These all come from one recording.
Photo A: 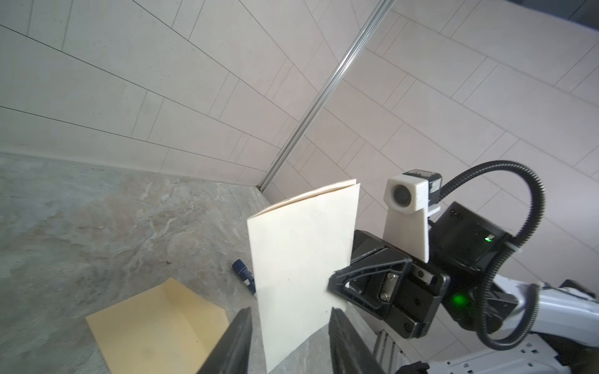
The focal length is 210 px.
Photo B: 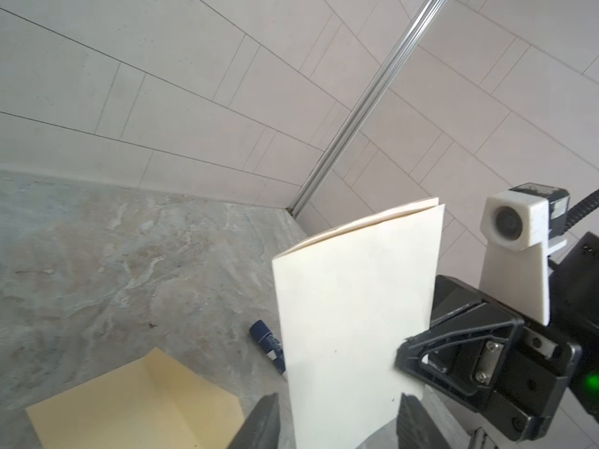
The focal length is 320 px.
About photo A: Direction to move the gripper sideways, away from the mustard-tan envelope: right.
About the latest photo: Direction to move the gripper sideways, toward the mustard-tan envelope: left.
